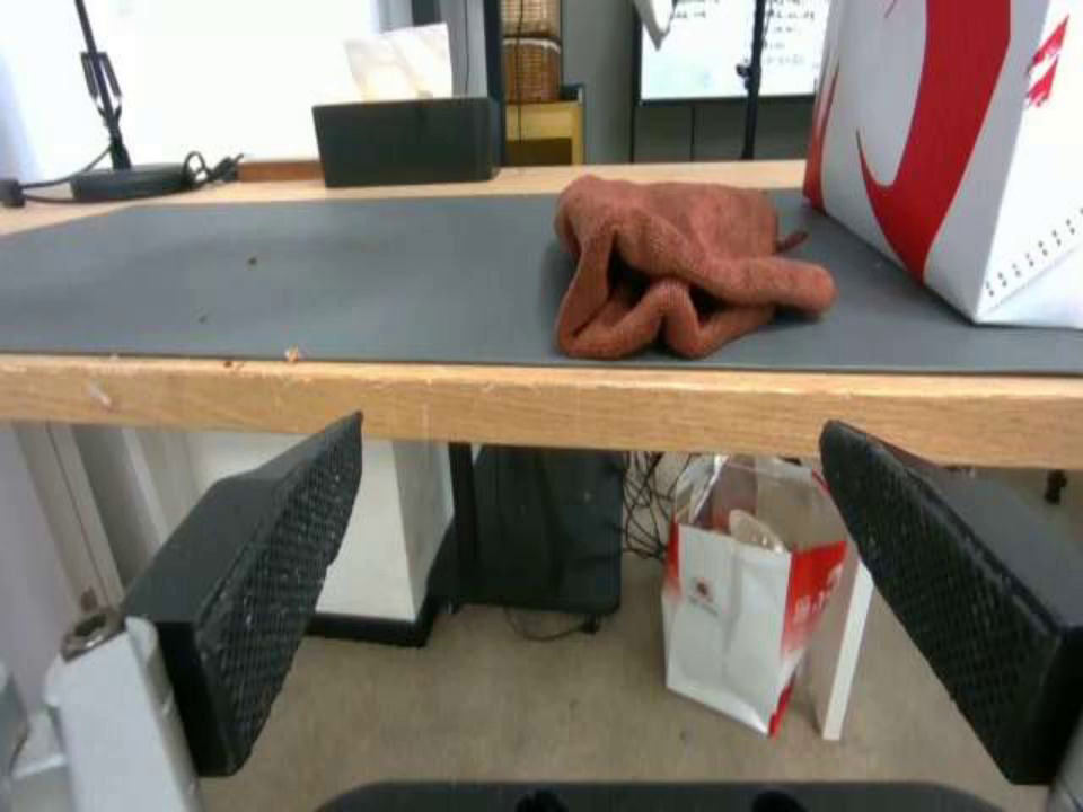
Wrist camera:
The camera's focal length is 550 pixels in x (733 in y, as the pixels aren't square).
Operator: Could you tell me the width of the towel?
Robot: 0.076 meters
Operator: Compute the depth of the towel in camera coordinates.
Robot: 0.214 meters
